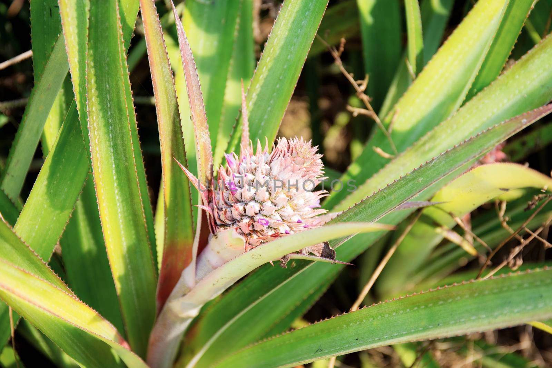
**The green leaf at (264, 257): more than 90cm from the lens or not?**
no

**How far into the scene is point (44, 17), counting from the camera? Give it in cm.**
57.9cm

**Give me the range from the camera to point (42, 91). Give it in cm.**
53.7cm

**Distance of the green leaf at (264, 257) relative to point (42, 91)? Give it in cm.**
27.4cm

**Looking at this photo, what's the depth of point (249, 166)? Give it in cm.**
47.7cm

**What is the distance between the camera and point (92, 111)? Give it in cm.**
48.4cm

